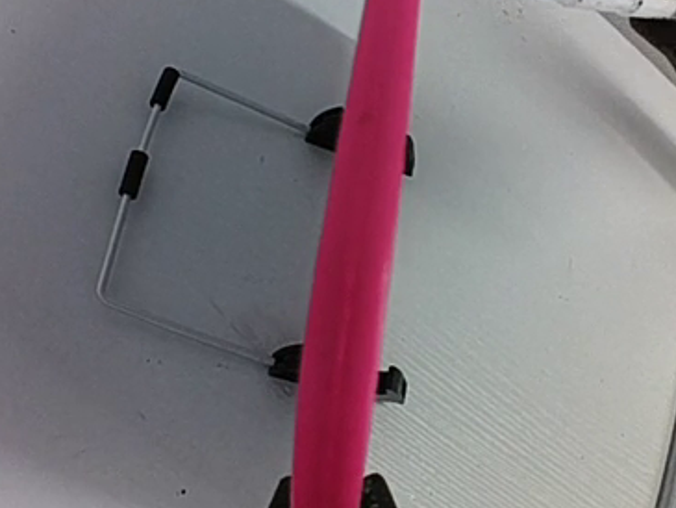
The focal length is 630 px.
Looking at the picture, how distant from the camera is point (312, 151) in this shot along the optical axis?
1.316 ft

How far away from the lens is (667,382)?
1.502ft

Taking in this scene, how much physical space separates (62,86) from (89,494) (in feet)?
0.75

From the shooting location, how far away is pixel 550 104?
0.54m

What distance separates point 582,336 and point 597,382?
0.118 ft

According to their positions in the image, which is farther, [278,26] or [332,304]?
[278,26]

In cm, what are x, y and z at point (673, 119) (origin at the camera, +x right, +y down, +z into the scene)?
(38.5, -14.5, 64.0)

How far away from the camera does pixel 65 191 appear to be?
318 mm

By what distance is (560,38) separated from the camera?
0.60m

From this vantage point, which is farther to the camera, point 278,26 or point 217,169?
point 278,26

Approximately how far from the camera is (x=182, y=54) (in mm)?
387

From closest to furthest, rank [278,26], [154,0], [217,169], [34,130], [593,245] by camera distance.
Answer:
1. [34,130]
2. [217,169]
3. [154,0]
4. [278,26]
5. [593,245]

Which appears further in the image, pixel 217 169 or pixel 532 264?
pixel 532 264

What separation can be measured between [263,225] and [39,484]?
7.46 inches

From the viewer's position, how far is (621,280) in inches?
18.92

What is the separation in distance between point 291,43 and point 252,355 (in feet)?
0.74

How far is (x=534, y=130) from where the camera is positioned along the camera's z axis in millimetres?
509

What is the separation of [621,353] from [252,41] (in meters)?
0.36

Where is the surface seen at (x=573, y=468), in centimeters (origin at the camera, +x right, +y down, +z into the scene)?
(15.5, 14.6, 38.6)

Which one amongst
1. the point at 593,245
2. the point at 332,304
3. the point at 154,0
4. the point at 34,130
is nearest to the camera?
the point at 332,304

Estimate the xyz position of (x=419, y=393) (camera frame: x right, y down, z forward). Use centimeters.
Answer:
(4.7, 8.2, 36.2)

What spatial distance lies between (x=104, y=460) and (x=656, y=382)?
0.40 meters

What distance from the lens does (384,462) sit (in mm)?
335
